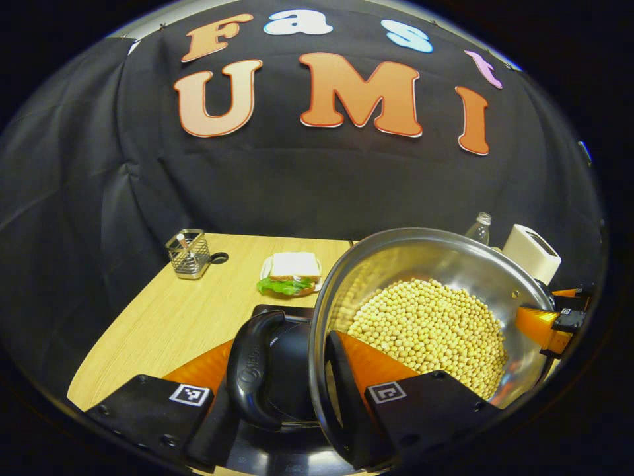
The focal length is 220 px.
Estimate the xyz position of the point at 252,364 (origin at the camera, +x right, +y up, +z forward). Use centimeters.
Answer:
(-2.8, -6.8, 7.8)

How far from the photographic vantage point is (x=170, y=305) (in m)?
0.32

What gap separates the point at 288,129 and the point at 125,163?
59.2 cm

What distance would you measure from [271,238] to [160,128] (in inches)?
22.75

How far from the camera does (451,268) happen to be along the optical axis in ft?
0.73

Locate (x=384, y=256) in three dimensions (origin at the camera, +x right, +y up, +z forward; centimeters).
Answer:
(7.0, -2.2, 20.6)

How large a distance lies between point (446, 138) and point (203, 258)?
2.491 feet

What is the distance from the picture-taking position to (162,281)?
381 millimetres

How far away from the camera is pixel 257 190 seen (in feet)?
1.93

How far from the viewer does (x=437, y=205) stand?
574 millimetres

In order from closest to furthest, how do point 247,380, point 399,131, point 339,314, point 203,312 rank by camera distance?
point 247,380 → point 339,314 → point 203,312 → point 399,131

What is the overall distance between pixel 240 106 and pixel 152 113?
0.34m

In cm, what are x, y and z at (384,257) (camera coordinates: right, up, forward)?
(6.9, -2.2, 20.6)

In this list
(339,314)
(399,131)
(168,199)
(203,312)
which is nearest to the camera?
(339,314)

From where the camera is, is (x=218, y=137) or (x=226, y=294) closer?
(x=226, y=294)

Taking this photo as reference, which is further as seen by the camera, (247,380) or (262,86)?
(262,86)

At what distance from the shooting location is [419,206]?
0.58 meters

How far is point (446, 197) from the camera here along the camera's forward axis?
21.91 inches

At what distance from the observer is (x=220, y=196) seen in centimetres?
60.2

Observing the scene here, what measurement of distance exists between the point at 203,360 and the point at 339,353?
3.01 inches

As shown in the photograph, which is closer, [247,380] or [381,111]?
[247,380]

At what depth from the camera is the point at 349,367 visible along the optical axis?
0.287ft

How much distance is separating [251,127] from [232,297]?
19.36 inches
